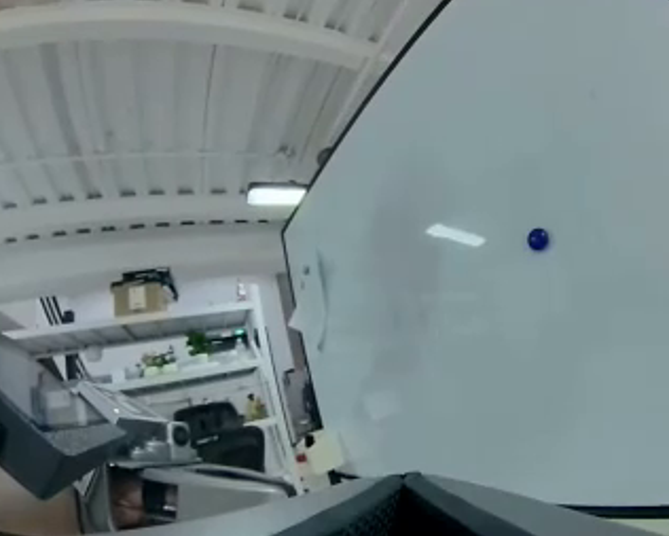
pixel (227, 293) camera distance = 350.9 cm
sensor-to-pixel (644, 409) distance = 24.7 cm
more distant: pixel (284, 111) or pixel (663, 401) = pixel (284, 111)
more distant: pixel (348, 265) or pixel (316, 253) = pixel (316, 253)
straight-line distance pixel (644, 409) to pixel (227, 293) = 361.1 cm
